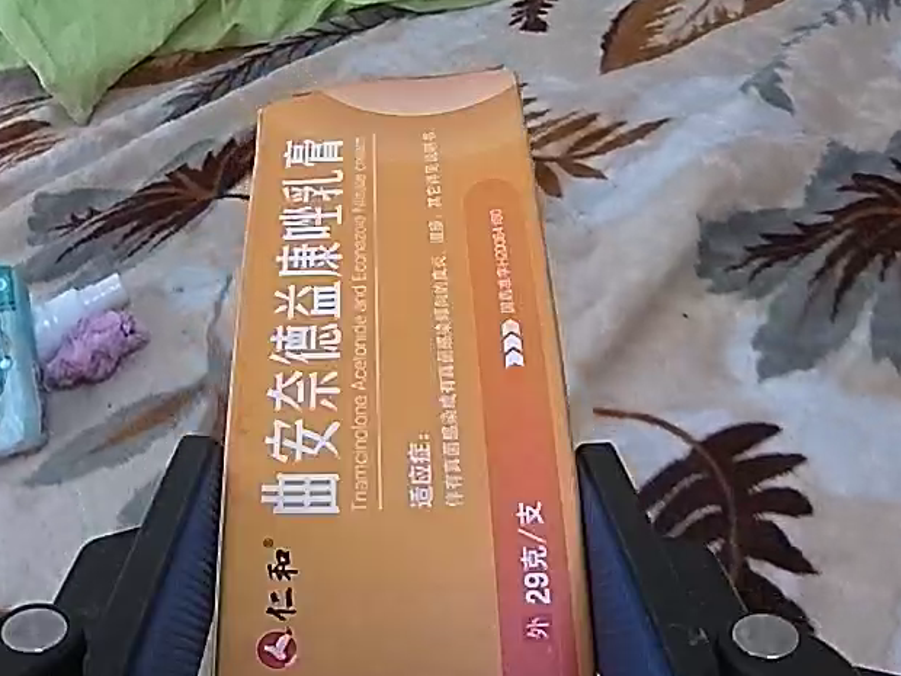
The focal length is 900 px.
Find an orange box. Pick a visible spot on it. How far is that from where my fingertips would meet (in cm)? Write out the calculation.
Where the fingertips would meet: at (398, 472), depth ≈ 12.9 cm
Orange box: at (403, 550), depth ≈ 10.1 cm
Ahead = object depth − fingertip depth = 10.1 − 12.9 = -2.8 cm
Right of the fingertips ≈ 0.0 cm
Down from the fingertips ≈ 0.2 cm
Total distance = √(ahead² + right² + down²) = √((-2.8)² + 0.0² + 0.2²) = 2.8 cm
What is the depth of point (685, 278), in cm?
32.9
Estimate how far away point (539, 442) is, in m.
0.11
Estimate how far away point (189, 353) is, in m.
0.36
